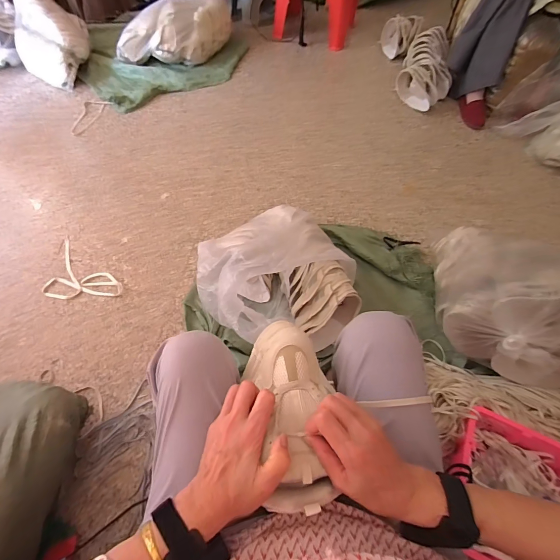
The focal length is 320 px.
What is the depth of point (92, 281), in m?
1.048
